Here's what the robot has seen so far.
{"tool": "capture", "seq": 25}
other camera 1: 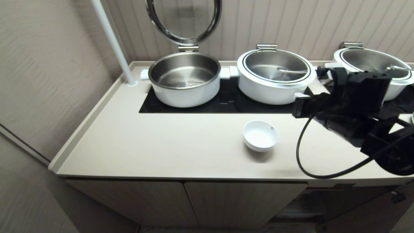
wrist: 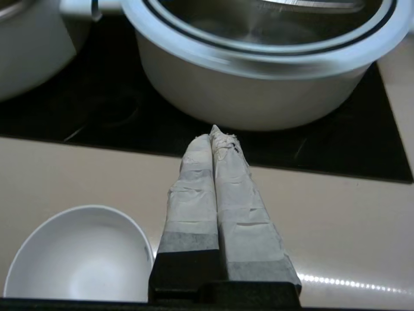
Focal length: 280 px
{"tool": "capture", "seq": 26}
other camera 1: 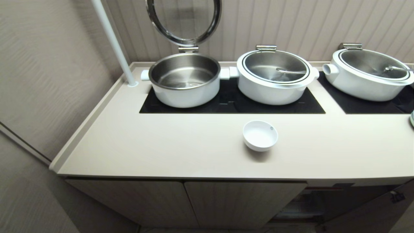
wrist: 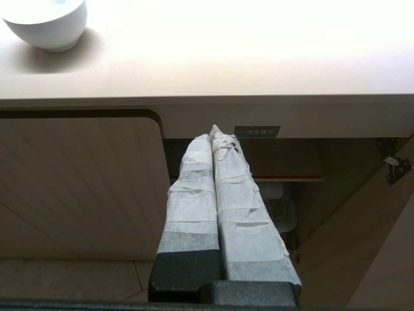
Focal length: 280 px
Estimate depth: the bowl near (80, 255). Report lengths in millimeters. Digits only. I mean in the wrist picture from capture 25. 260
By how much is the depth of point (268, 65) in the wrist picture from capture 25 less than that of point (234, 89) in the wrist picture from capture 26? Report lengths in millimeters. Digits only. 103
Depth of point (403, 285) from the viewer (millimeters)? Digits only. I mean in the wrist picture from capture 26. 501
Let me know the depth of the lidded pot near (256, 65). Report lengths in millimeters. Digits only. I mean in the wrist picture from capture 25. 251
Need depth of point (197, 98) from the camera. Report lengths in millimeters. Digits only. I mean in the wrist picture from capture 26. 349
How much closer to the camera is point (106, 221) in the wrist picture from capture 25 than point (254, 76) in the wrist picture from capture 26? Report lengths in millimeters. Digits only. 123
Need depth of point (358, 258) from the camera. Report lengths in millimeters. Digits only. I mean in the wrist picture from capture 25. 278
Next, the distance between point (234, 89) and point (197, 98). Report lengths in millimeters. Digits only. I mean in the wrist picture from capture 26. 47
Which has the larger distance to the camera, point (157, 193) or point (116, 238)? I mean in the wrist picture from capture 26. point (116, 238)
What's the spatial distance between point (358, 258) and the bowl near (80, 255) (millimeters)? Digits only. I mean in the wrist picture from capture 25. 270
